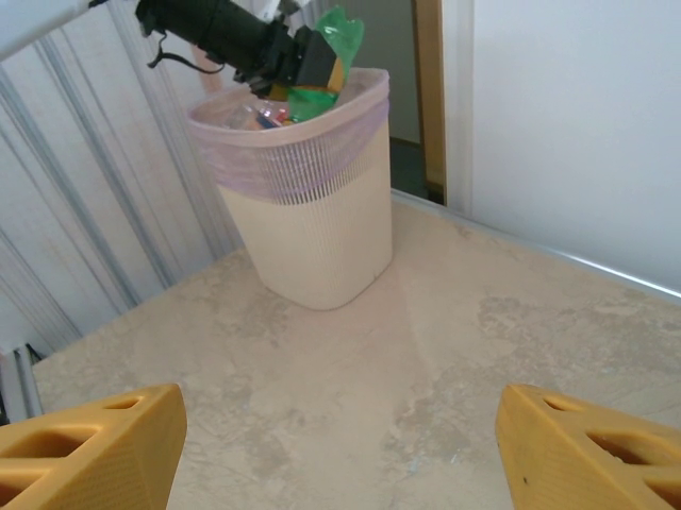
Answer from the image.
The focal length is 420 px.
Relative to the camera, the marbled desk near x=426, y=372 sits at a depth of 53 centimeters.
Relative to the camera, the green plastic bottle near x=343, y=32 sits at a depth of 48 centimeters.
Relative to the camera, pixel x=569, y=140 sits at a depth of 65 centimeters.
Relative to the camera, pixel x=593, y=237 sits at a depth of 70 centimeters.
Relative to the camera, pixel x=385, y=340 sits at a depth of 58 centimeters.
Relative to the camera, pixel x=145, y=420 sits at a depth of 8 centimeters.
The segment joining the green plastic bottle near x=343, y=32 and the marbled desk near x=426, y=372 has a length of 42 centimeters.
